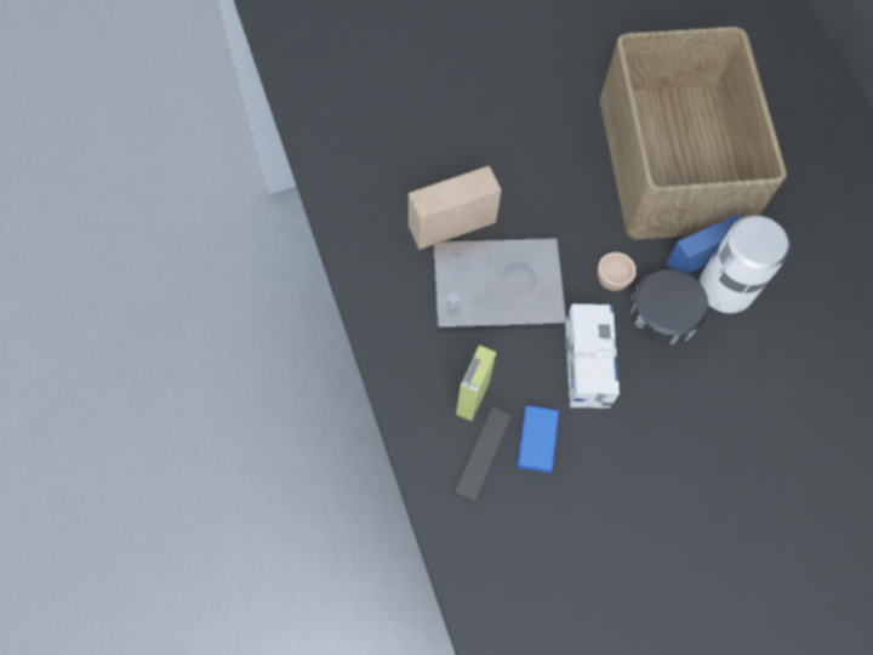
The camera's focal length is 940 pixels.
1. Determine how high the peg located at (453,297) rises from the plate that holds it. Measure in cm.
1.8
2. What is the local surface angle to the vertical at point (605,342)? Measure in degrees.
90
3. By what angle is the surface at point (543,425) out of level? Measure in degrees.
0
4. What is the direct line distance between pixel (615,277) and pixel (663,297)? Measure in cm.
6.9
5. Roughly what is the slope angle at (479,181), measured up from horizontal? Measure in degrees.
0
